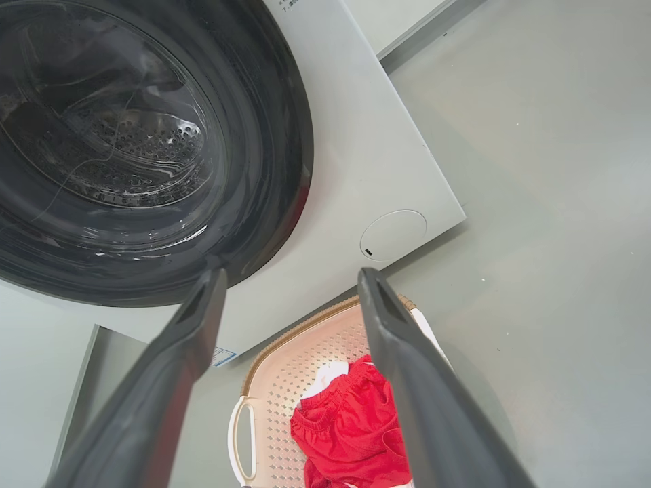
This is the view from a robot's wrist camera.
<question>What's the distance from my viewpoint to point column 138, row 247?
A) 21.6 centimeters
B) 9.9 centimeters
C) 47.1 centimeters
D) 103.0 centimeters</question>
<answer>C)</answer>
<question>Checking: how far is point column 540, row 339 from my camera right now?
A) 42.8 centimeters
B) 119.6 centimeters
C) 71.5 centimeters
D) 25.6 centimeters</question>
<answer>A)</answer>
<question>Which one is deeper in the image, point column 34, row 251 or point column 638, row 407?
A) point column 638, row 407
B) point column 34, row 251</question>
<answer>B)</answer>
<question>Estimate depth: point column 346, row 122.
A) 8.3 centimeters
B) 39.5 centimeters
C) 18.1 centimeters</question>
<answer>B)</answer>
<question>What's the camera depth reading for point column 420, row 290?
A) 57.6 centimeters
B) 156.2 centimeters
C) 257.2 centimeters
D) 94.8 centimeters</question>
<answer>A)</answer>
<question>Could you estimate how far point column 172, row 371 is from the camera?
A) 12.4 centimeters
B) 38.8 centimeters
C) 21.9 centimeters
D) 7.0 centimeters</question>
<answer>D)</answer>
